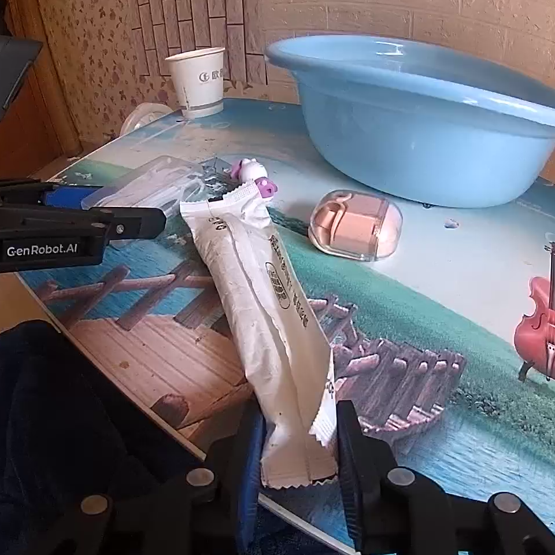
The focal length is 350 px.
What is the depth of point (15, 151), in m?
1.509
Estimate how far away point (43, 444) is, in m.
0.129
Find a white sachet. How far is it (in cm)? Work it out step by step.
Position in the image: (285, 352)
Endpoints: (236, 346), (317, 321)
Size in the image = sqrt((317 - 236)^2 + (346 - 321)^2) = 85 px
True size ≈ 3.2 cm
Depth = focal length * true size / size in the image = 350 * 3.2 / 85 = 13.2 cm
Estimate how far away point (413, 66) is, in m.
0.290
